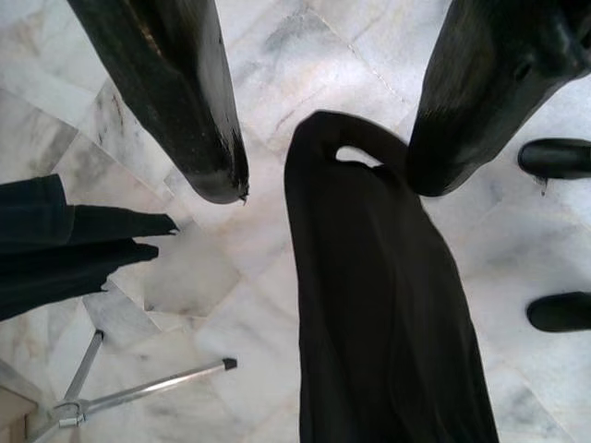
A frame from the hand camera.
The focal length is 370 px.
How far away from the viewer does point <132, 273> sit, in m? Answer in JSON. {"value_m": 1.02}
Depth to point <85, 123>, please. I need it in m. Answer in JSON. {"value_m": 1.03}
What's the depth to point <227, 347>, in m? Answer in JSON. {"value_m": 0.94}
Point <496, 133> vs point <52, 53>, which is nearer the lens? Answer in JSON. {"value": "point <496, 133>"}
